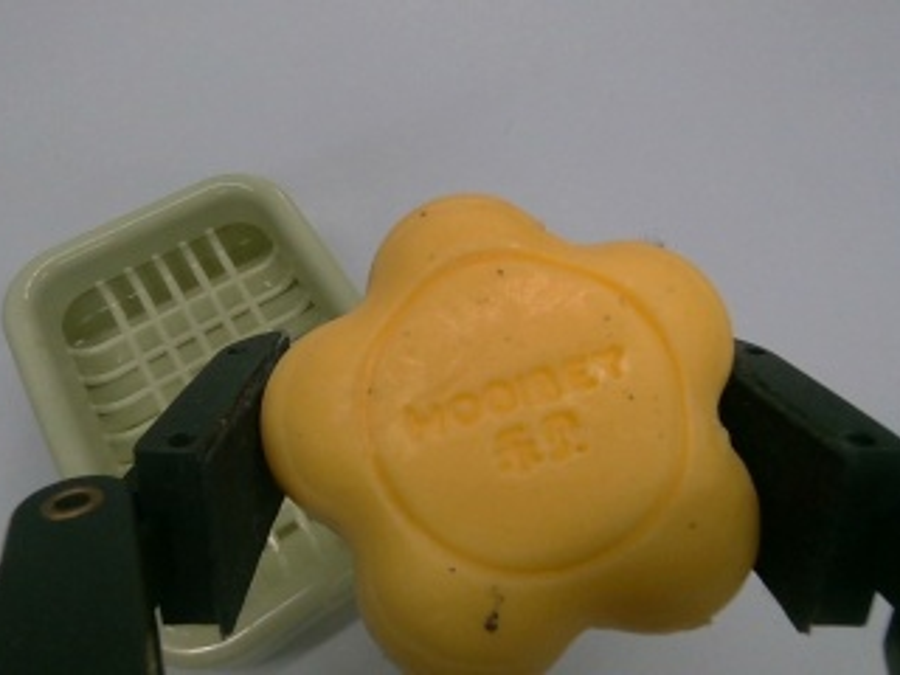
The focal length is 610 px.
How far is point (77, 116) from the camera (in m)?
0.234
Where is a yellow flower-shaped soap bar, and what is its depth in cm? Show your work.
Position in the image: (493, 431)
Endpoints: (270, 466), (716, 403)
Span in the image = sqrt((716 - 270)^2 + (466 - 403)^2) = 450 px
Physical span: about 5.4 cm
Distance from the camera = focal length * physical span / span in the image = 610 * 5.4 / 450 = 7.3 cm
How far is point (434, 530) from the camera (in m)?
0.067
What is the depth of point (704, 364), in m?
0.073
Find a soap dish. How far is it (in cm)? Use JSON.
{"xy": [209, 271], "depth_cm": 18.9}
